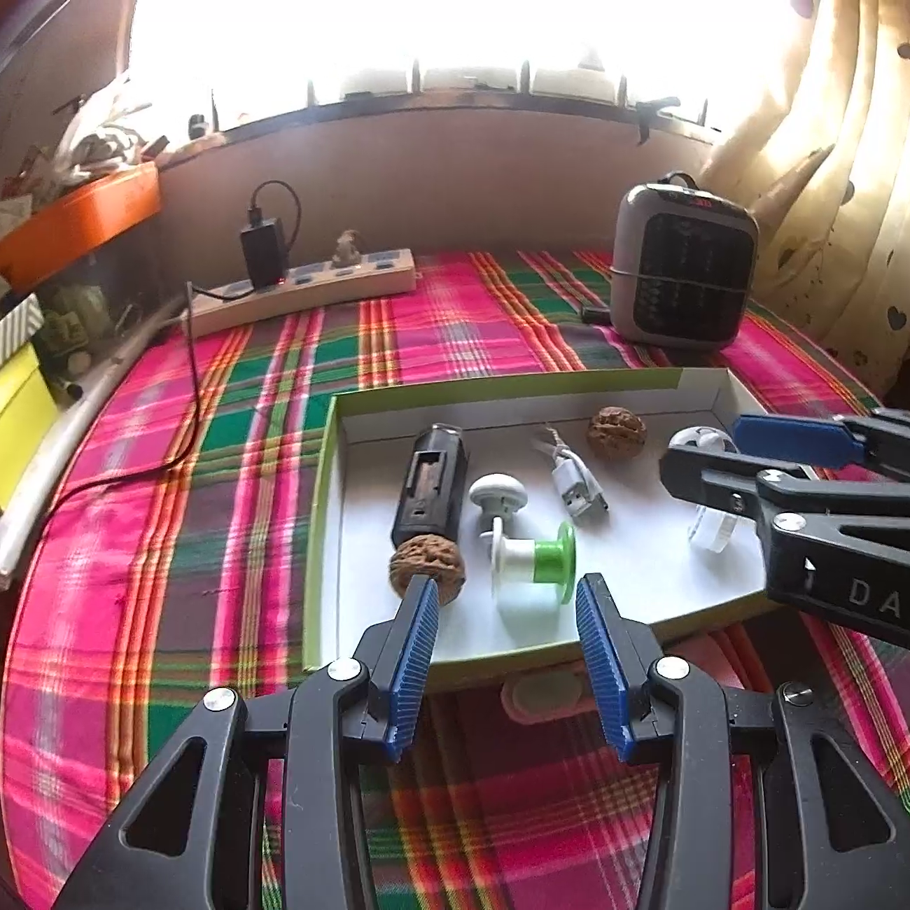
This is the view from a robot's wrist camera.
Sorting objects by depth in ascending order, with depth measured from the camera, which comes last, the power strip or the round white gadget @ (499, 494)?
The power strip.
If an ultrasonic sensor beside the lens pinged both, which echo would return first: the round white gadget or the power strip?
The round white gadget.
